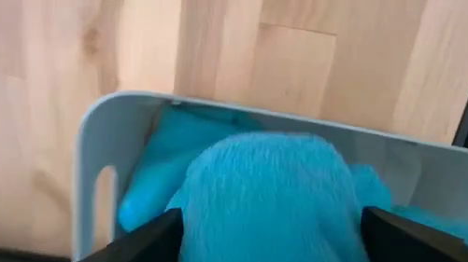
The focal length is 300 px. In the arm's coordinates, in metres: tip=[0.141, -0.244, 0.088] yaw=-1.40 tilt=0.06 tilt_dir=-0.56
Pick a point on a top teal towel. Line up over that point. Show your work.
Top teal towel: pixel (268, 186)
Going straight down, the gripper lands at: (271, 223)
Gap right in the picture ≈ -0.002 m
Gap up in the picture ≈ 0.017 m
Picture right, in the arm's axes = (cos(yaw), sin(yaw)) = (cos(-1.40), sin(-1.40)) = (0.170, -0.985)
Picture up, in the arm's axes = (-sin(yaw), cos(yaw)) = (0.985, 0.170)
Move = gap right · picture right + gap up · picture up = -0.002 · (0.170, -0.985) + 0.017 · (0.985, 0.170) = (0.016, 0.005) m
Goal = tip + move = (0.141, -0.244) + (0.016, 0.005) = (0.157, -0.239) m
Length of the move = √(0.016² + 0.005²) = 0.017 m
Lined up to begin with (within 0.02 m)? 0.017 < 0.02, so yes
